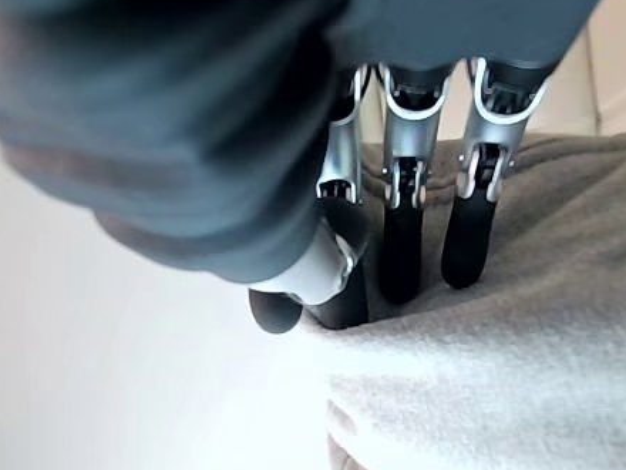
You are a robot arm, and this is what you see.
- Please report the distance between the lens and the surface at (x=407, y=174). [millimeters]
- 124 mm
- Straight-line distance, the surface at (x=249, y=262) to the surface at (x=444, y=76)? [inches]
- 2.1 in
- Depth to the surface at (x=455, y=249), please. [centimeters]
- 12.8 cm
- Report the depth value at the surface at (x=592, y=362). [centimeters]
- 10.7 cm
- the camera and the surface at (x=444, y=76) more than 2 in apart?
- yes
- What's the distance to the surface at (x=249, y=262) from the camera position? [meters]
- 0.075 m
